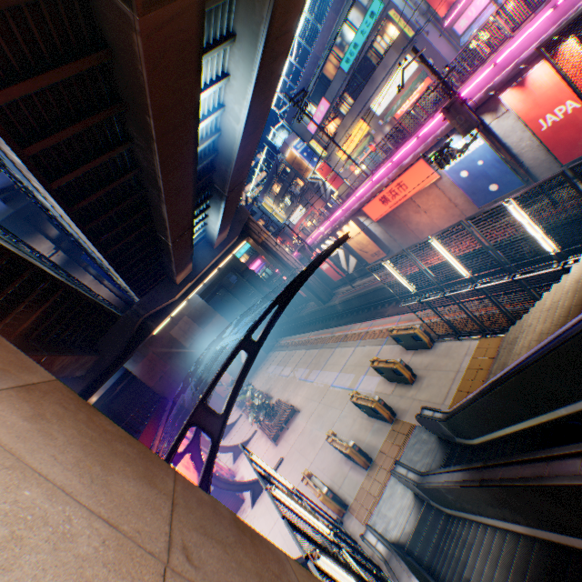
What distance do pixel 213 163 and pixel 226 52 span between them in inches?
295

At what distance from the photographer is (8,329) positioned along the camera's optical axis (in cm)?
1412

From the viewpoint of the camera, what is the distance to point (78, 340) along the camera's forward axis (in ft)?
73.2

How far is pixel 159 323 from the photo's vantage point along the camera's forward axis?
29547mm

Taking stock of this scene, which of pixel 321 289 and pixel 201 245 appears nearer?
pixel 201 245

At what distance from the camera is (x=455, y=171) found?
16.5m

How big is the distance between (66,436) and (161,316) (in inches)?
1183

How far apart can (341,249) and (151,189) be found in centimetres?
1895

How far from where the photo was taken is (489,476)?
4148mm

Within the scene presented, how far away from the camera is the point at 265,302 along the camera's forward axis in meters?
18.3

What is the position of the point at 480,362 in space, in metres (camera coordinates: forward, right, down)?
(10.85, 7.07, 2.66)

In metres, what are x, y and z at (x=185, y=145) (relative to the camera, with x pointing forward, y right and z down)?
(11.57, -4.21, -5.77)

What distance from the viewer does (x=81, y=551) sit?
51.6 inches

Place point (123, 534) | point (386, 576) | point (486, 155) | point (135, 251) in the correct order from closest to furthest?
point (123, 534) → point (386, 576) → point (486, 155) → point (135, 251)

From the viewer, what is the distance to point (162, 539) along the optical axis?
5.95 ft

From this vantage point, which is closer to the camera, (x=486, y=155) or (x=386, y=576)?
(x=386, y=576)

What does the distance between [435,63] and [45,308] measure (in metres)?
31.5

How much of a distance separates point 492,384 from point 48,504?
7.20m

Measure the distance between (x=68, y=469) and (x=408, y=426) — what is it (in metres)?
12.1

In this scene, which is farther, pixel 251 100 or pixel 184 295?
pixel 184 295

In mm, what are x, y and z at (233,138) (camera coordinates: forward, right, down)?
(16000, -3175, -8375)

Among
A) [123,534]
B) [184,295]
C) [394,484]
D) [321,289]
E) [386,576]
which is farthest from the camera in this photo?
[321,289]

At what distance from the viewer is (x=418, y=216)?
69.4ft
